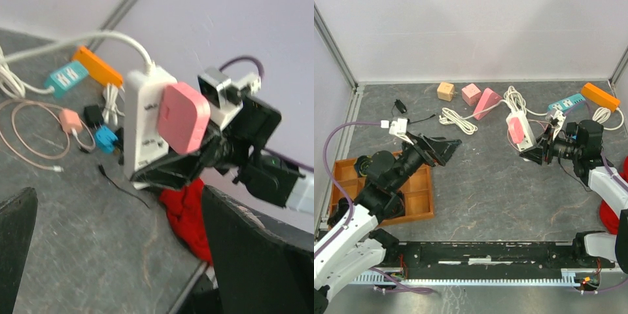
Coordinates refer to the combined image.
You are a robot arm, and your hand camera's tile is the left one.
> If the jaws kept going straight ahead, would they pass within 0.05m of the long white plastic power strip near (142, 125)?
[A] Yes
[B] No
B
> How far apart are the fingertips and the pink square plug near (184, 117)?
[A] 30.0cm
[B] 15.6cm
B
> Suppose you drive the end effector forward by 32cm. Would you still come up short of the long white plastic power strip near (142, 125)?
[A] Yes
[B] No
B
